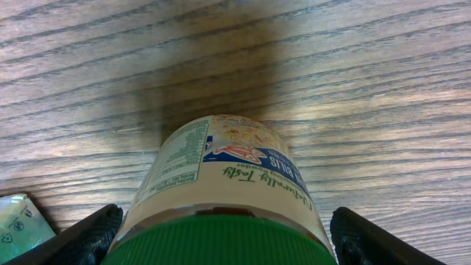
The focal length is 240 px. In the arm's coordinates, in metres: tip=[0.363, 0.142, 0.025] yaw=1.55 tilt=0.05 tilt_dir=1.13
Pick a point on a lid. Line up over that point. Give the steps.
Lid: at (199, 239)
Where the gripper would land: (230, 173)
Error right in the picture ≈ -0.009 m
Error up in the picture ≈ 0.027 m (measured parallel to the ground, though from here the point appears below the landing spot)
Picture right, in the arm's axes = (cos(yaw), sin(yaw)) = (cos(1.55), sin(1.55)) = (0.021, 1.000)
Picture up, in the arm's axes = (-sin(yaw), cos(yaw)) = (-1.000, 0.021)
Move = error right × picture right + error up × picture up = -0.009 × (0.021, 1.000) + 0.027 × (-1.000, 0.021) = (-0.027, -0.008) m
Goal = tip + move = (0.363, 0.142) + (-0.027, -0.008) = (0.336, 0.134) m
Distance to move = √((-0.027)² + (-0.008)²) = 0.028 m
Lined up before the move (within 0.02 m)? 0.028 ≥ 0.02, so no
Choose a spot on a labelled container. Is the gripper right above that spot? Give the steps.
Labelled container: at (223, 210)
Where the gripper would land: (230, 173)
Error right in the picture ≈ -0.003 m
Error up in the picture ≈ 0.028 m (measured parallel to the ground, though from here the point appears below the landing spot)
Picture right, in the arm's axes = (cos(yaw), sin(yaw)) = (cos(1.55), sin(1.55)) = (0.021, 1.000)
Picture up, in the arm's axes = (-sin(yaw), cos(yaw)) = (-1.000, 0.021)
Move = error right × picture right + error up × picture up = -0.003 × (0.021, 1.000) + 0.028 × (-1.000, 0.021) = (-0.028, -0.002) m
Goal = tip + move = (0.363, 0.142) + (-0.028, -0.002) = (0.335, 0.140) m
Distance to move = √((-0.028)² + (-0.002)²) = 0.028 m
Lined up (within 0.02 m)? 0.028 ≥ 0.02, so no
